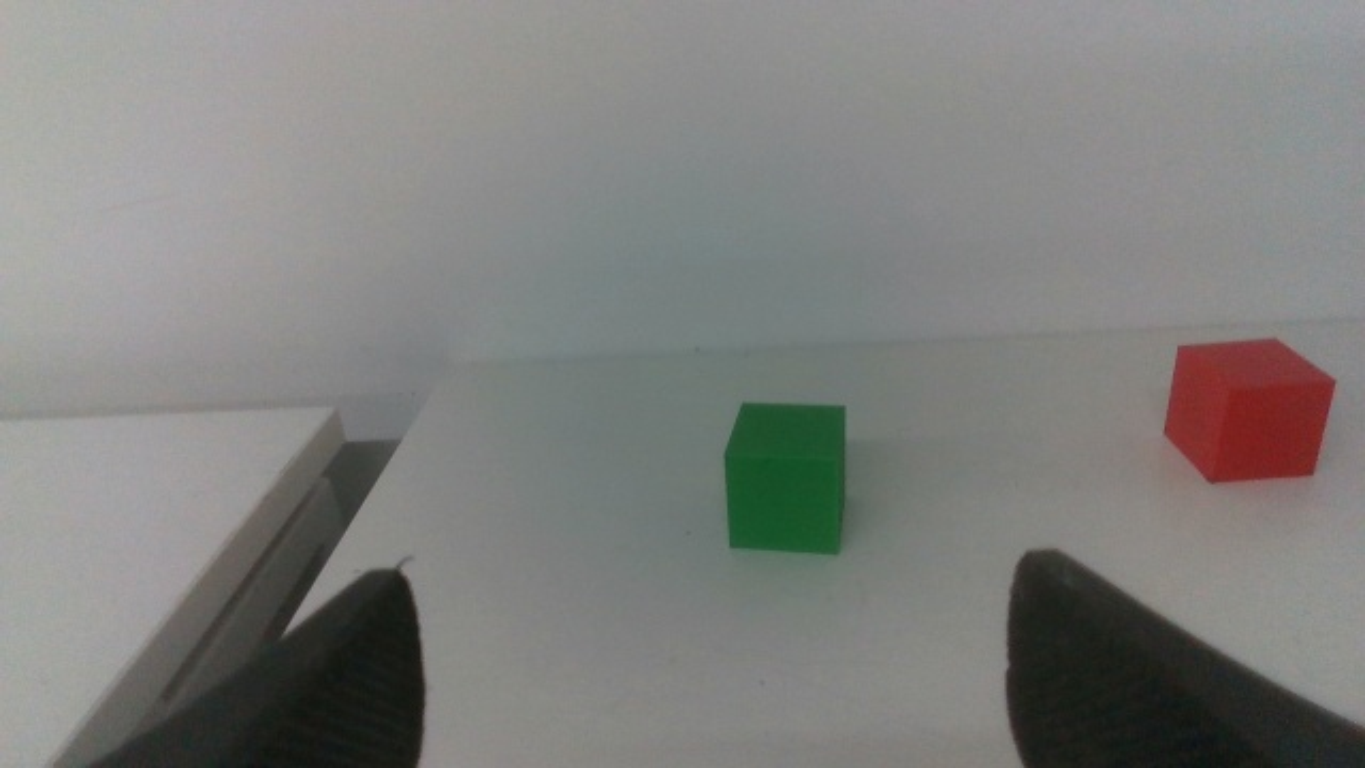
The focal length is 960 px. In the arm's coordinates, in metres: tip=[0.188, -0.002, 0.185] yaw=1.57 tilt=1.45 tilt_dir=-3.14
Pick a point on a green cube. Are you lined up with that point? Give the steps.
Green cube: pixel (788, 474)
Spot straight below the gripper: below the picture
Error right in the picture ≈ 0.038 m
Error up in the picture ≈ 0.270 m
Picture right, in the arm's axes = (cos(yaw), sin(yaw)) = (cos(1.57), sin(1.57)) = (0.001, 1.000)
Picture up, in the arm's axes = (-sin(yaw), cos(yaw)) = (-1.000, 0.001)
Move = error right · picture right + error up · picture up = 0.038 · (0.001, 1.000) + 0.270 · (-1.000, 0.001) = (-0.270, 0.038) m
Goal = tip + move = (0.188, -0.002) + (-0.270, 0.038) = (-0.082, 0.036) m
Length of the move = √((-0.270)² + 0.038²) = 0.273 m
Lined up (within 0.02 m)? 0.273 ≥ 0.02, so no
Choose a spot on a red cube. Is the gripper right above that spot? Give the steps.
Red cube: pixel (1253, 412)
Spot straight below the gripper: below the picture
Error right in the picture ≈ 0.260 m
Error up in the picture ≈ 0.307 m
Picture right, in the arm's axes = (cos(yaw), sin(yaw)) = (cos(1.57), sin(1.57)) = (0.001, 1.000)
Picture up, in the arm's axes = (-sin(yaw), cos(yaw)) = (-1.000, 0.001)
Move = error right · picture right + error up · picture up = 0.260 · (0.001, 1.000) + 0.307 · (-1.000, 0.001) = (-0.307, 0.260) m
Goal = tip + move = (0.188, -0.002) + (-0.307, 0.260) = (-0.119, 0.258) m
Length of the move = √((-0.307)² + 0.260²) = 0.402 m
Lined up (within 0.02 m)? 0.402 ≥ 0.02, so no
